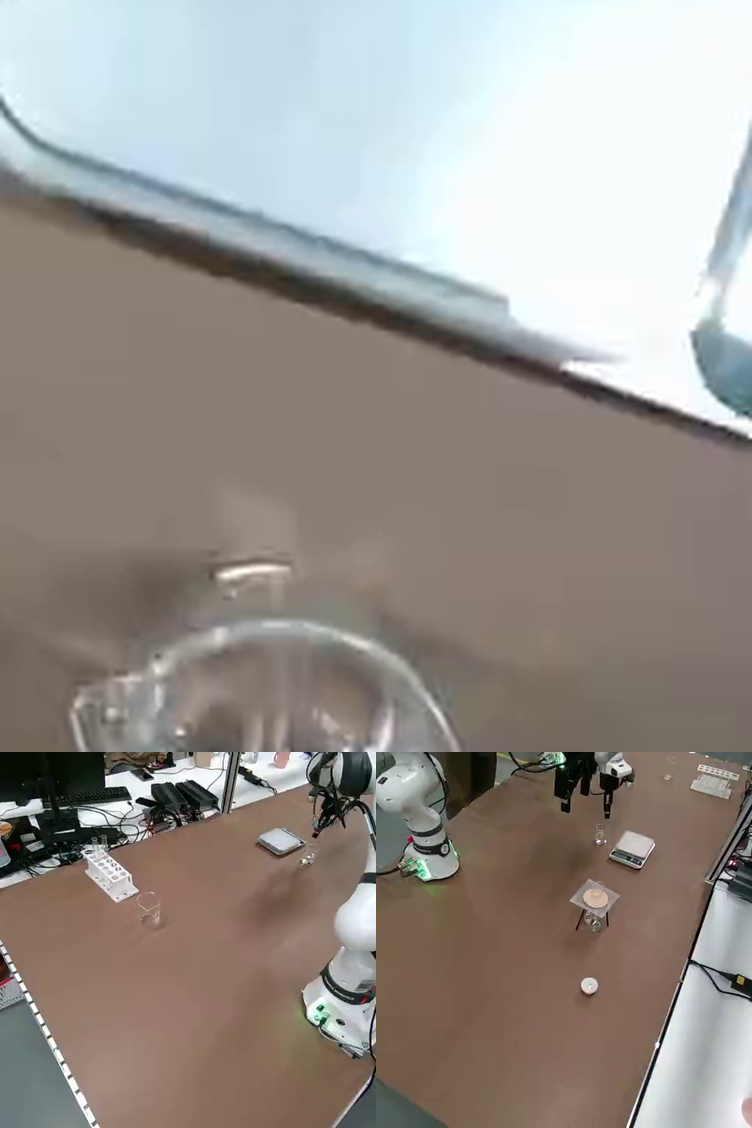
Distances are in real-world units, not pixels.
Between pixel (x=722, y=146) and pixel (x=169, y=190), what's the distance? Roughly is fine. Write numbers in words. Ten centimetres
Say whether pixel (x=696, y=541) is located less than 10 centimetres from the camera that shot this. No
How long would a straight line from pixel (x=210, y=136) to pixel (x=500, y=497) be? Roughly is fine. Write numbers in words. Ten centimetres
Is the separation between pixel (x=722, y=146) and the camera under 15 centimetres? No
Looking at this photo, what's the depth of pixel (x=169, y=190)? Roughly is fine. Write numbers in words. Twenty-four centimetres
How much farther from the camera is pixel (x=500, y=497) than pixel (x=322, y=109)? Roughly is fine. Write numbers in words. Four centimetres
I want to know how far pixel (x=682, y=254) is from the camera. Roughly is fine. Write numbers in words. Twenty-five centimetres
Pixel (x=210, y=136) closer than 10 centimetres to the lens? No
